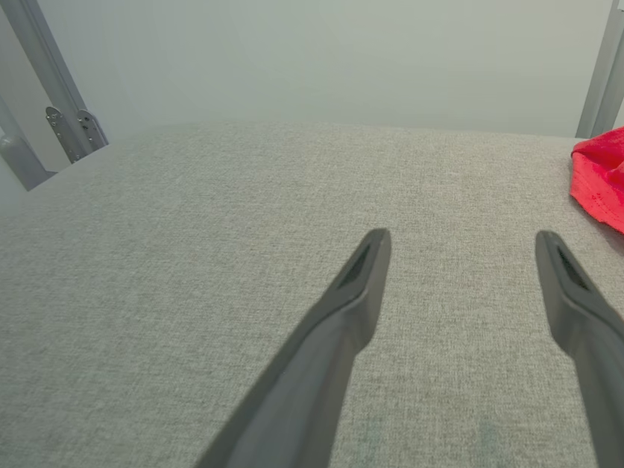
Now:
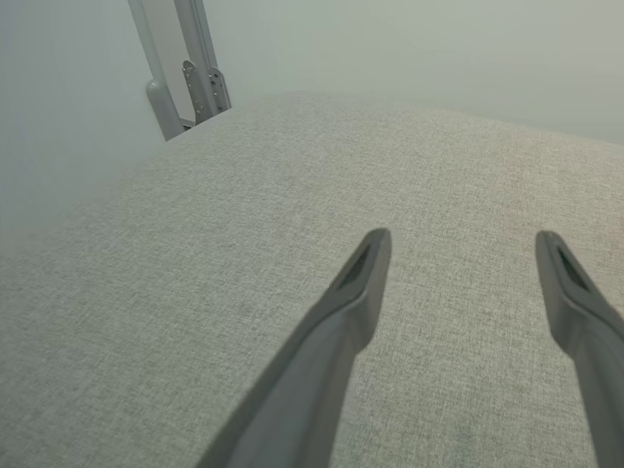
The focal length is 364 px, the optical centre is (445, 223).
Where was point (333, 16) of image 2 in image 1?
[208, 34]
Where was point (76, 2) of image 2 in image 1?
out of view
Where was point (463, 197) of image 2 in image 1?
[347, 229]
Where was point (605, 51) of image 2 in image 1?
[506, 39]
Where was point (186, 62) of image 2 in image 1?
[49, 109]
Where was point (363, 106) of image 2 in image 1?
[236, 134]
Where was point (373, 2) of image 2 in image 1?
[250, 14]
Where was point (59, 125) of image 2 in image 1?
out of view
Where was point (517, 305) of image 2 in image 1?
[413, 364]
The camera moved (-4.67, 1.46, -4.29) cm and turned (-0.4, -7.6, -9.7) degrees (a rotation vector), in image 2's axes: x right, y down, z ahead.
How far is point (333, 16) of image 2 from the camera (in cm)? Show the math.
Same point in image 1: (208, 34)
Lens distortion: too large to triangulate
Depth by eye ≈ 69.5 cm
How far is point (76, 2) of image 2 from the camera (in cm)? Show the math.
Same point in image 1: out of view, so can't triangulate
Depth by eye ≈ 52.9 cm
